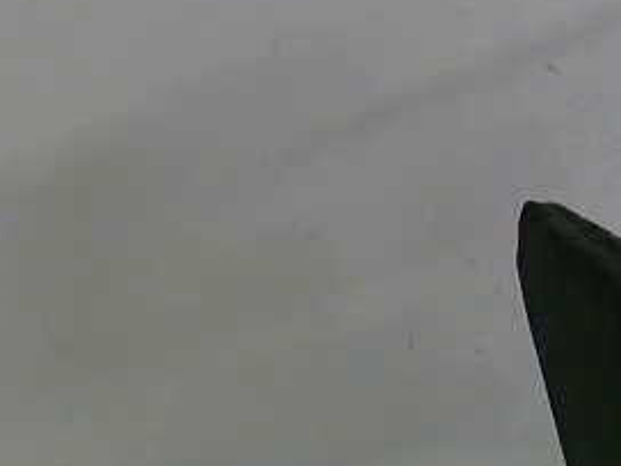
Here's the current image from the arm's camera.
The camera is separated from point (366, 348) by 10.6 inches.
The distance from the camera to point (234, 78) is 12.0 inches.
In the real scene, point (179, 113) and point (234, 78) are separated by 0.9 inches, point to point.
Looking at point (583, 199) and point (179, 113), the camera sits closer to point (583, 199).
Relative to the camera, point (302, 416) sits at a depth of 10.7 inches.
A straight line from point (583, 199) to point (302, 416) would be 4.1 inches long.
